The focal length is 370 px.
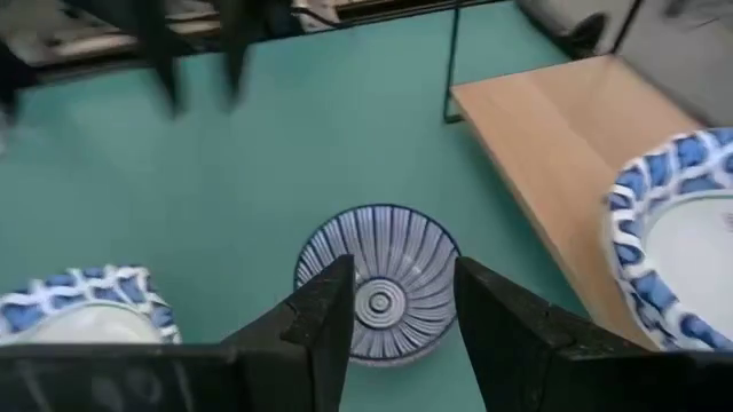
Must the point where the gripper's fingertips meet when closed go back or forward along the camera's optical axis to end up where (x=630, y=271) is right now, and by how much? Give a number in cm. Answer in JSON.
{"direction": "forward", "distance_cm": 9.5}

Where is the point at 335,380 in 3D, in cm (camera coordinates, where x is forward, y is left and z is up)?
(7.9, 0.8, -3.6)

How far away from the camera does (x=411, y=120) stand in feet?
1.46

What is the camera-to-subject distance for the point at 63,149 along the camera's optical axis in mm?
448

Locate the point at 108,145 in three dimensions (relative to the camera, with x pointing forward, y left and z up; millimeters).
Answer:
(448, 318, 75)

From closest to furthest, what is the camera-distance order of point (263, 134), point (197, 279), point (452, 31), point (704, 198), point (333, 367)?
point (333, 367) → point (704, 198) → point (197, 279) → point (263, 134) → point (452, 31)

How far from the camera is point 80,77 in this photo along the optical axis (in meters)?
0.54

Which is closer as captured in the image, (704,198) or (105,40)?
(704,198)

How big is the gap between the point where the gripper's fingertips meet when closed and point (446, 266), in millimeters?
172

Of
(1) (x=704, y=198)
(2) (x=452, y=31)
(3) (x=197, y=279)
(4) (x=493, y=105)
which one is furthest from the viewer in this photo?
(2) (x=452, y=31)

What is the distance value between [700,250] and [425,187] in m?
0.22

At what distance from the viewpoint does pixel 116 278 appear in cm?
28.6

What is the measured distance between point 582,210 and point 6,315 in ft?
1.47

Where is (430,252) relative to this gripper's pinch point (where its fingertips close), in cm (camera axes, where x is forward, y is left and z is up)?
(17.8, -3.5, -1.5)

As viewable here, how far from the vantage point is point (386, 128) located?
0.44 m

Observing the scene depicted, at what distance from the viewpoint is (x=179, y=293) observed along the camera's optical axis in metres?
0.32

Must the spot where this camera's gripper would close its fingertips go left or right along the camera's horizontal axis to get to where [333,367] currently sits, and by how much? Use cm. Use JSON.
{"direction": "left", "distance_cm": 1.8}

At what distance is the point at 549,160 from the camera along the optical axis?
332mm

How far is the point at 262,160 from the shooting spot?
41.7 centimetres

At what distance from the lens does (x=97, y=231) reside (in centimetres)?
37.0

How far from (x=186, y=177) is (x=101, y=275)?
0.14 meters

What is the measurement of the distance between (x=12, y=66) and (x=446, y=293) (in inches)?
23.98

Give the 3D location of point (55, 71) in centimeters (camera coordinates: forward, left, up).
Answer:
(55.1, 47.0, 20.4)

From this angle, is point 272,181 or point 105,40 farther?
point 105,40

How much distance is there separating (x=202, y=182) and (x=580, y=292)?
0.37 m

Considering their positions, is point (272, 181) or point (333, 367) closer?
point (333, 367)

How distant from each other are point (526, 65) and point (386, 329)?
0.41 meters
